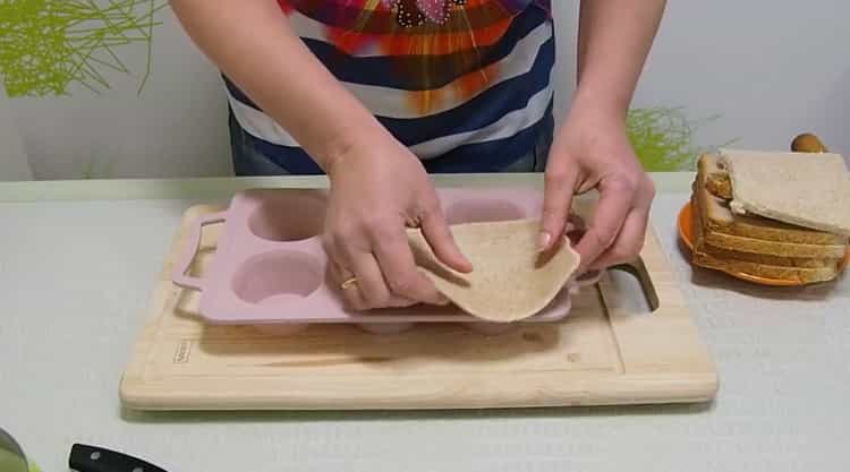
**Tell me the distance from the camera to the round mold cup at pixel <278, 283>. I need it in cm. Round it.**
101 centimetres.

**What's the depth to the blue jeans at pixel <270, 166>? I need it in cm. Round it.**
120 centimetres.

**Is the separation between the pink silicone mold at pixel <298, 264> and the camera under 200 centimetres? Return a boolean.**
True

